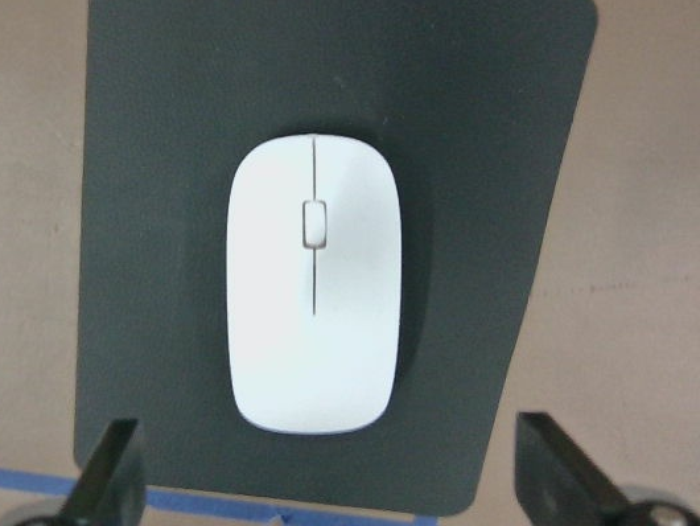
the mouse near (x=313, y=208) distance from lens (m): 0.20
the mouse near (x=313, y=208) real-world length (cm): 11
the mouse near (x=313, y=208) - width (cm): 6
